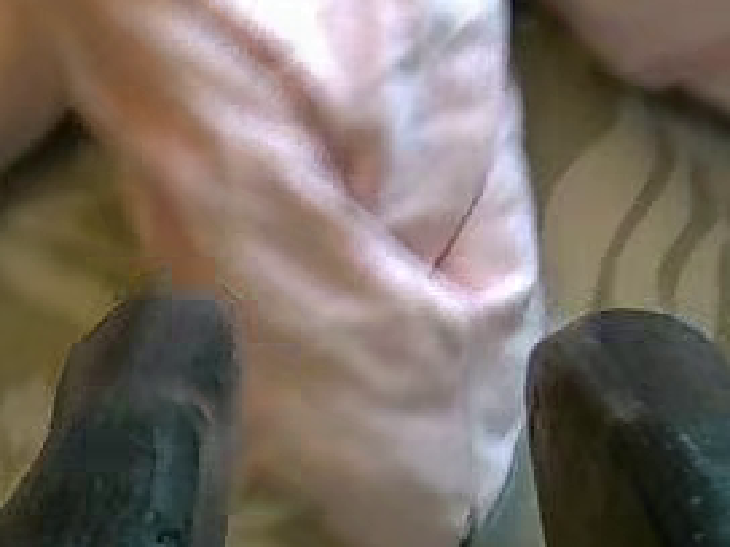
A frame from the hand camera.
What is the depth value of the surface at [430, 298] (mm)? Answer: Its depth is about 200 mm.
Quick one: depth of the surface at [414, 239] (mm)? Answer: Depth: 204 mm.
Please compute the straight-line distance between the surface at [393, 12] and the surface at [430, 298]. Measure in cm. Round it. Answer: I'd say 5 cm.
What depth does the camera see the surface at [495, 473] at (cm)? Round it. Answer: Somewhere near 22 cm.
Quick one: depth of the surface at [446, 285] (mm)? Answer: The depth is 205 mm.
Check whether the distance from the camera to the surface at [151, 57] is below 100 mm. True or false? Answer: False.
